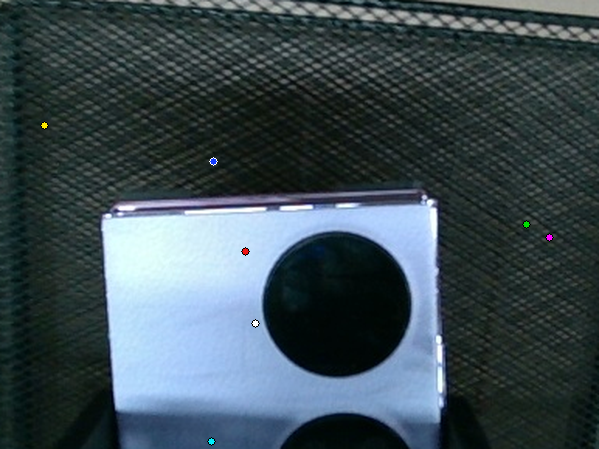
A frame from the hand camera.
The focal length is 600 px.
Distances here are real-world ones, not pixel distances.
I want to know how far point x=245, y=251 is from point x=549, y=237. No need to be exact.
around 6 inches
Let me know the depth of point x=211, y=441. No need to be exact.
around 5 inches
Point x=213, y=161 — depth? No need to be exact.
around 9 inches
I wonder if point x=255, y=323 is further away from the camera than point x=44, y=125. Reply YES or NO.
NO
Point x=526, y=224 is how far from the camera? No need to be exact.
around 9 inches
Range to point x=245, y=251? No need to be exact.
around 5 inches
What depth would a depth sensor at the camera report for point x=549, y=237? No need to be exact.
around 9 inches
